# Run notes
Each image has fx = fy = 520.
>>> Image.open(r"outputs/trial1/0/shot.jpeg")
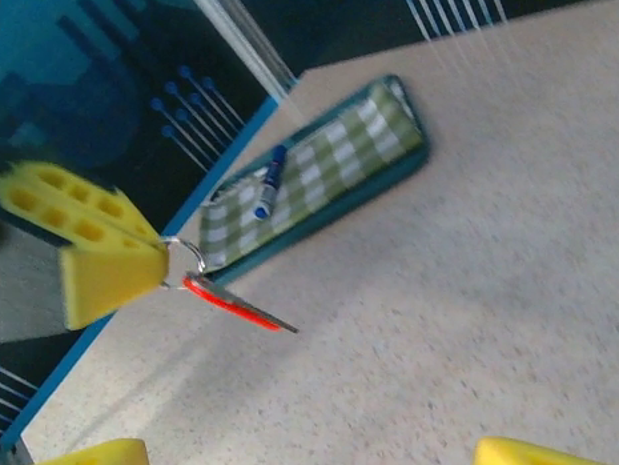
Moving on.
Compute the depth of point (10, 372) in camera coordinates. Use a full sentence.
From the viewpoint of this photo, point (10, 372) is 71.9 cm away.
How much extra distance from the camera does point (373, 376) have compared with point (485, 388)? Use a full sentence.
The depth gap between point (485, 388) and the farther point (373, 376) is 5.9 cm.
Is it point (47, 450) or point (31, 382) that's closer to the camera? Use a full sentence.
Looking at point (47, 450) and point (31, 382), the camera sits closer to point (47, 450).
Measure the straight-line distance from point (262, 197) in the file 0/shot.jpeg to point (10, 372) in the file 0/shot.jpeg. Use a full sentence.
Taking depth into account, point (262, 197) in the file 0/shot.jpeg and point (10, 372) in the file 0/shot.jpeg are 45.0 cm apart.
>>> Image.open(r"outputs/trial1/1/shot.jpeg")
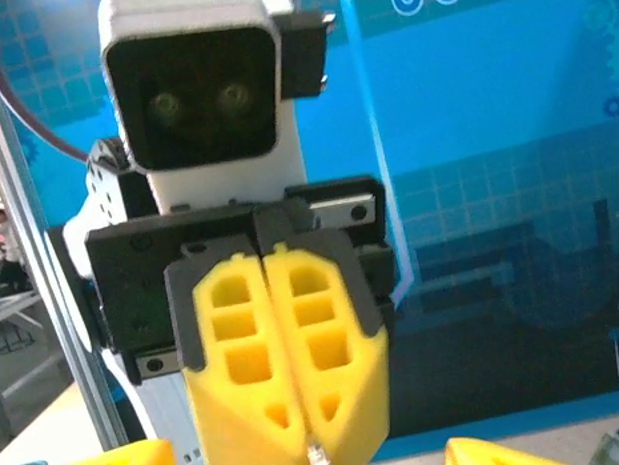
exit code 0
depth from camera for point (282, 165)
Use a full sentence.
Looking through the camera, point (282, 165) is about 17.7 cm away.
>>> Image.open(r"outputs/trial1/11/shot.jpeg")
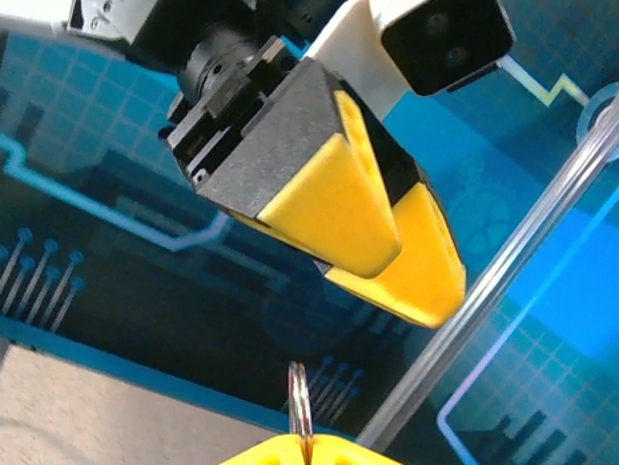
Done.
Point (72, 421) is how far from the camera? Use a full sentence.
Point (72, 421) has a depth from the camera of 63.3 cm.
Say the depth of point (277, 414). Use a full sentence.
From the viewpoint of this photo, point (277, 414) is 95.1 cm away.
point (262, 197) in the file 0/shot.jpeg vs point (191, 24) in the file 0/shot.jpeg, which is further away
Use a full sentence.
Seen from the camera, of point (262, 197) in the file 0/shot.jpeg and point (191, 24) in the file 0/shot.jpeg the further one is point (191, 24) in the file 0/shot.jpeg.
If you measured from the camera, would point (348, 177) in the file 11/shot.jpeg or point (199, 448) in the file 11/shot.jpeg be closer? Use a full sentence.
In the depth comparison of point (348, 177) in the file 11/shot.jpeg and point (199, 448) in the file 11/shot.jpeg, the closer one is point (348, 177) in the file 11/shot.jpeg.
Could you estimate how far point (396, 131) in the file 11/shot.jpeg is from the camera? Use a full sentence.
The camera depth at point (396, 131) in the file 11/shot.jpeg is 82.1 cm.
